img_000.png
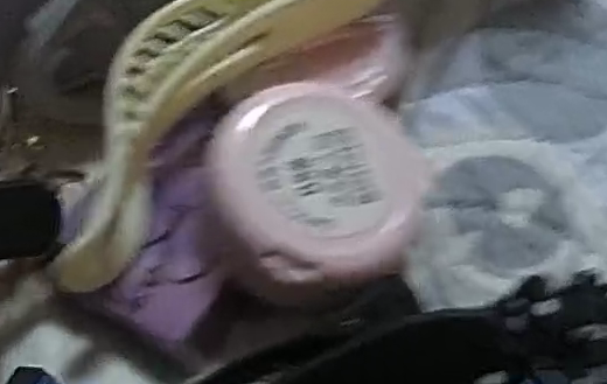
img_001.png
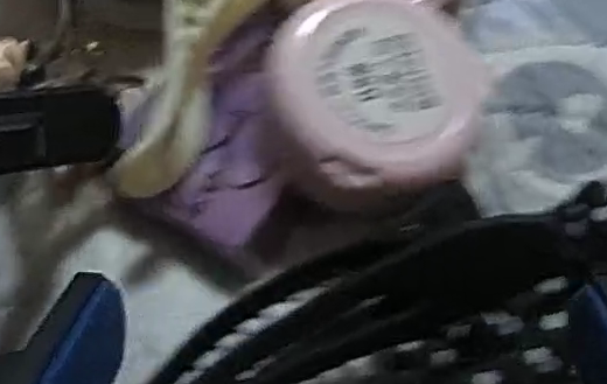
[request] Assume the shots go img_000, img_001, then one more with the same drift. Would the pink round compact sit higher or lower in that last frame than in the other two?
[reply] higher
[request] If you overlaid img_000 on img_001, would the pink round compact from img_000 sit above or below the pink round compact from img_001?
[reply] below
